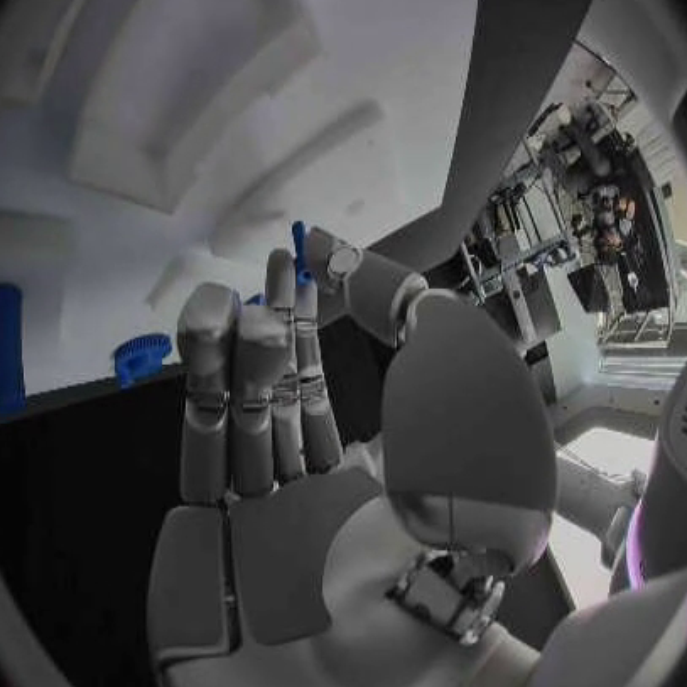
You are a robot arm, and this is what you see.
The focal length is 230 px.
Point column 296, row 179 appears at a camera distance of 10 cm.
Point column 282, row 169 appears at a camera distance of 10 cm.
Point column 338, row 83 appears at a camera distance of 7 cm.
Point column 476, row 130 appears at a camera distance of 12 cm.
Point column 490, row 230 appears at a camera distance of 116 cm.
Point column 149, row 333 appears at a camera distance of 17 cm.
